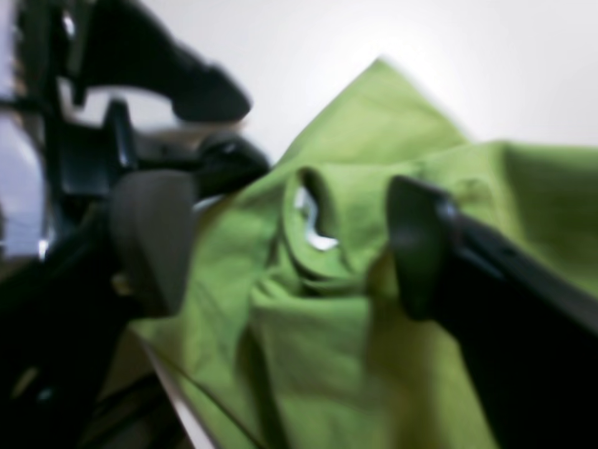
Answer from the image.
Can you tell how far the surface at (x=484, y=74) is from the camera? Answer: The depth is 19.2cm.
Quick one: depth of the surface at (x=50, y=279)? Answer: Its depth is about 5.9cm.
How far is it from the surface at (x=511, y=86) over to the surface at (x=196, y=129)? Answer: It comes to 17.7cm.
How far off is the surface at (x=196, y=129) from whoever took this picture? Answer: That's 19.4cm.
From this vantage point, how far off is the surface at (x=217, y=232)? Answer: Looks like 17.1cm.
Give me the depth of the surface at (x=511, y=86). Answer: The camera is 19.1cm from the surface at (x=511, y=86).
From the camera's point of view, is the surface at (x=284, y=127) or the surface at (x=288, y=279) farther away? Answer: The surface at (x=284, y=127) sits farther back.
